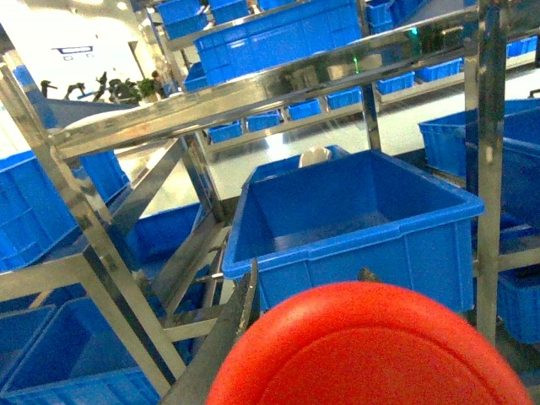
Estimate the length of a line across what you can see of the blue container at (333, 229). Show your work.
Actual span ≈ 35.9 cm
Endpoints: (232, 229), (470, 231)
Apparent span = √((470 - 232)² + (231 - 229)²) = 238 px
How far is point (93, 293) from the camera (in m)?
0.636
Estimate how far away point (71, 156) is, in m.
0.524
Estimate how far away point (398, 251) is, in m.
0.440
